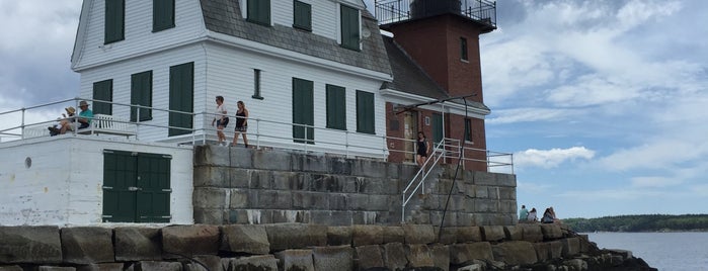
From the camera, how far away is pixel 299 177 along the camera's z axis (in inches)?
817

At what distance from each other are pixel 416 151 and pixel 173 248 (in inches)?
417

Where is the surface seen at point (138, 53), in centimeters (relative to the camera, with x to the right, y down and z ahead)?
(-603, -231, 2309)

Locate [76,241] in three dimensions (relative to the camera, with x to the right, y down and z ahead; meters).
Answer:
(-4.99, 1.90, 14.85)

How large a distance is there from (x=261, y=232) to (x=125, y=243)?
10.5 ft

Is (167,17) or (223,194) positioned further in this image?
(167,17)

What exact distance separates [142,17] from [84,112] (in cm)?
530

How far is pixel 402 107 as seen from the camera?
2872cm

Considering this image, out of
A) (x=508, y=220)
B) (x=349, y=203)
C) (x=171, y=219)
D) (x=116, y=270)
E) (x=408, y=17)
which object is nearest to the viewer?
(x=116, y=270)

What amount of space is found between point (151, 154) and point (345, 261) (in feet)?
17.2

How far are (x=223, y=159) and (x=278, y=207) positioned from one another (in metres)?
2.07

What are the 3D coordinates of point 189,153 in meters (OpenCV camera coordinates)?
(-3.77, 0.41, 18.97)

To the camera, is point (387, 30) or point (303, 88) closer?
point (303, 88)

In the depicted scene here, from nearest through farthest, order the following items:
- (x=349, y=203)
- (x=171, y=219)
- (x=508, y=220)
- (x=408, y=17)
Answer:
(x=171, y=219) → (x=349, y=203) → (x=508, y=220) → (x=408, y=17)

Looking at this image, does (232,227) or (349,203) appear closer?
(232,227)

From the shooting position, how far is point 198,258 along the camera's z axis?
653 inches

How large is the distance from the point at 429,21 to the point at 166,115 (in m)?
13.7

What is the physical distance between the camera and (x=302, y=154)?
21.0m

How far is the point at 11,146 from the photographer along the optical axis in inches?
711

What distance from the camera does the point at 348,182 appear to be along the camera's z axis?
72.7ft

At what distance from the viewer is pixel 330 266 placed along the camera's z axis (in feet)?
63.3

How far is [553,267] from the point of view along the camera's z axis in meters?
26.6

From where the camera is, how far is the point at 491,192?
27562 millimetres
